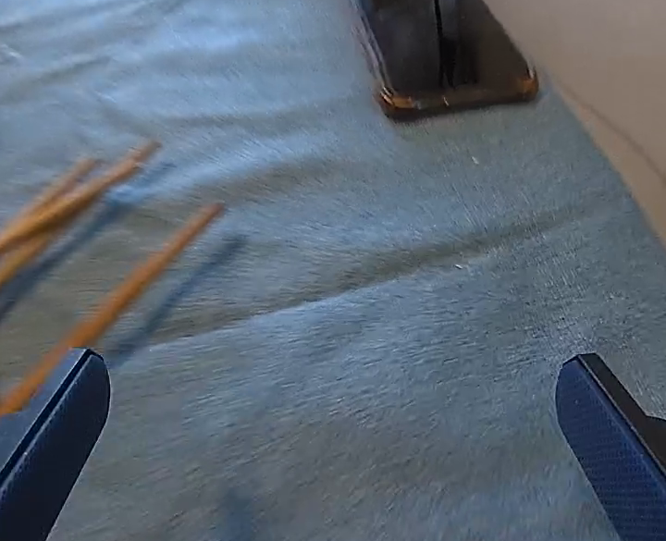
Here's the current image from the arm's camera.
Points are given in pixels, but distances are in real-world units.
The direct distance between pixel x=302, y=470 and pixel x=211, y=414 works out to 34 millimeters.
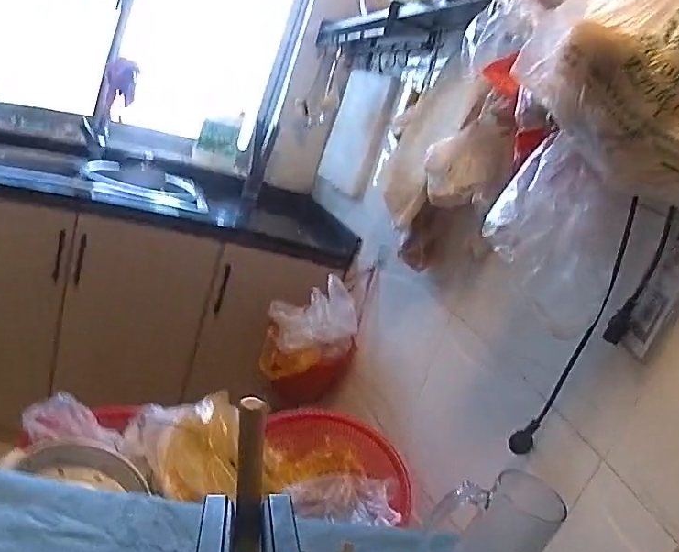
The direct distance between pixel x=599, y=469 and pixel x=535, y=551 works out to 208 millimeters.
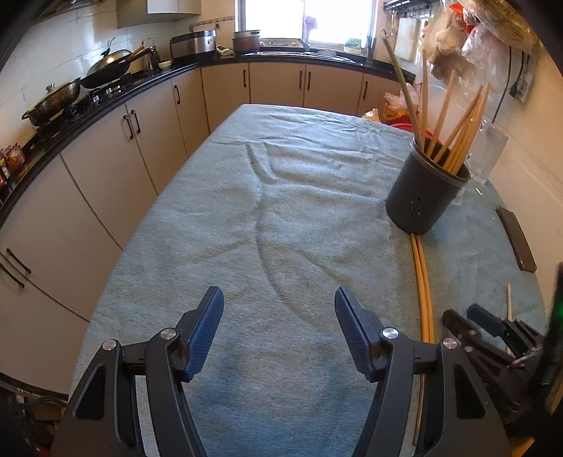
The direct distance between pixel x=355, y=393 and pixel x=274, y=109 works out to 539 millimeters.
